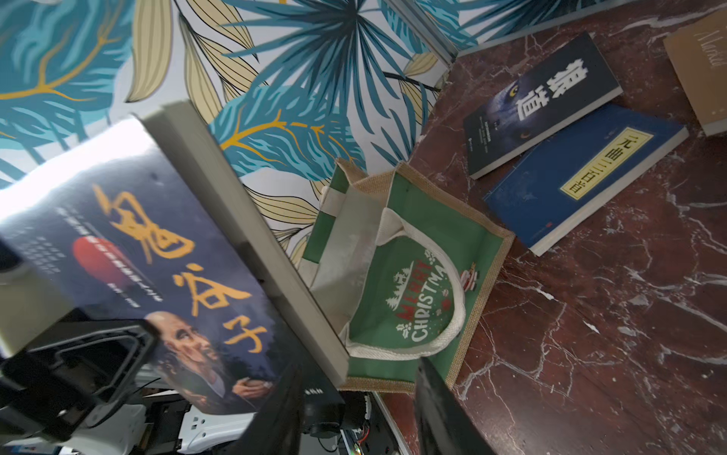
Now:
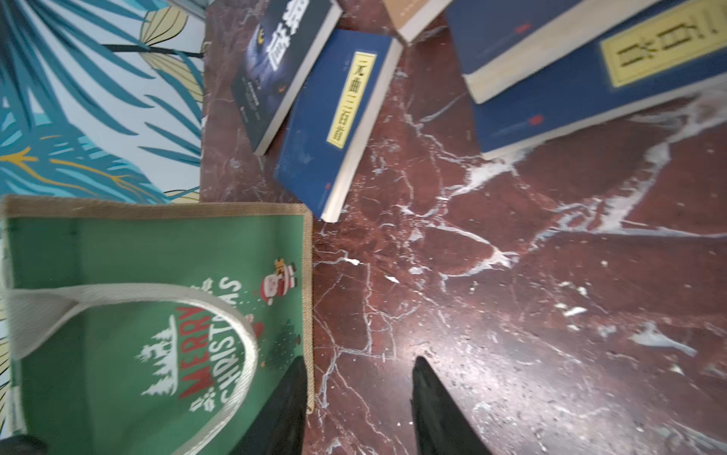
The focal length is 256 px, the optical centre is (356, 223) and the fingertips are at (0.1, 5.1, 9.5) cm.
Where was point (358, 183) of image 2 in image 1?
[580, 233]
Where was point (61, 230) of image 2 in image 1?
[405, 187]
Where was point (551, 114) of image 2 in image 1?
out of view
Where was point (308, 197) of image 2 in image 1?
[518, 226]
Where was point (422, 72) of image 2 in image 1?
[707, 164]
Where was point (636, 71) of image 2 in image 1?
out of view
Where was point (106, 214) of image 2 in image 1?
[422, 186]
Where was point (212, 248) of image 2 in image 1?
[448, 232]
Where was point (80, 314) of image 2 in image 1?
[400, 236]
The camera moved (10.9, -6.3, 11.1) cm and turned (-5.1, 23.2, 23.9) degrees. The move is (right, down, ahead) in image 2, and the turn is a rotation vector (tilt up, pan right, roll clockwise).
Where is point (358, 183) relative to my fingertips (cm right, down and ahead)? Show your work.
Match in image 1: (580, 233)
Lens distortion: small
Corrected for the turn = (580, 233) rotated by (5.1, -23.2, -23.9) degrees = (427, 156)
Disparity in x = 427 - 358 = 69 px
Pixels from centre = 427 - 356 = 71 px
Depth = (focal length * move right - pixels from centre * move ahead) / disparity = (256 * 10.9 - 71 * 11.1) / 69 = (2790.4 - 788.1) / 69 = 2002.3 / 69 = 29.0 cm
Right of the camera: about 0.2 cm
Down from the camera: about -4.3 cm
From the fingertips = (right, down, depth) - fingertips = (0.2, -4.3, 29.0) - (0.1, 5.1, 9.5) = (0.1, -9.4, 19.5) cm
Between the fingers? no
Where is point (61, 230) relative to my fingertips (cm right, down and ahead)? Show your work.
Match in image 1: (405, 187)
Lens distortion: small
Corrected for the turn = (405, 187) rotated by (5.1, -23.2, -23.9) degrees = (278, 167)
Disparity in x = 278 - 61 = 217 px
Pixels from centre = 278 - 356 = -78 px
Depth = (focal length * move right - pixels from centre * move ahead) / disparity = (256 * 10.9 - (-78) * 11.1) / 217 = (2790.4 - (-865.8)) / 217 = 3656.2 / 217 = 16.8 cm
Right of the camera = (x - centre x) * depth / focal length = (61 - 356) * 16.8 / 256 = -19.4 cm
Down from the camera = (y - centre y) * depth / focal length = (230 - 223) * 16.8 / 256 = 0.5 cm
From the fingertips = (right, down, depth) - fingertips = (-19.4, 0.5, 16.8) - (0.1, 5.1, 9.5) = (-19.5, -4.6, 7.3) cm
Between the fingers? no
